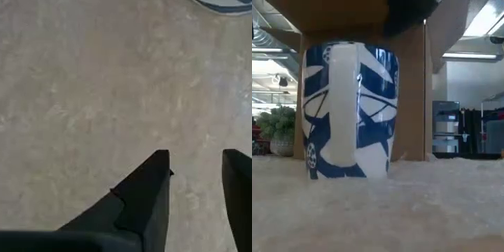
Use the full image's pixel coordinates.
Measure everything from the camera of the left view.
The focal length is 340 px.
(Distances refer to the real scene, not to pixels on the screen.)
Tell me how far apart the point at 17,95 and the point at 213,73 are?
3.60 inches

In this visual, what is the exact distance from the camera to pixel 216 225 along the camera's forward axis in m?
0.153

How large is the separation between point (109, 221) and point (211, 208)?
10.2 cm

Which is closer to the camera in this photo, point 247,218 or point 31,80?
point 247,218

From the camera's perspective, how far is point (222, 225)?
0.154 meters

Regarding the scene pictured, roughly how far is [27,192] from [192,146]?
0.074 m

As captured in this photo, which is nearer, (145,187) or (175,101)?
(145,187)

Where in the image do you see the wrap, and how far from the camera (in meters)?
(27,71), 0.148 meters

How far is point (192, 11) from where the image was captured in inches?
6.55

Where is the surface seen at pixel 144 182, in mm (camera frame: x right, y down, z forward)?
(4, 13, 80)

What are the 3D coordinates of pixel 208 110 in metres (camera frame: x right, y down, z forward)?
(0.040, -0.007, 0.160)

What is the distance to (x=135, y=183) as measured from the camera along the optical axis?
0.080 m

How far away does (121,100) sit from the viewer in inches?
6.06

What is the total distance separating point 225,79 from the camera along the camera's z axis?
0.164 m

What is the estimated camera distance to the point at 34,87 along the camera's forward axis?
0.148 m

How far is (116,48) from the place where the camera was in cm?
15.7

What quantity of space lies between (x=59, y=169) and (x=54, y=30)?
0.202 feet
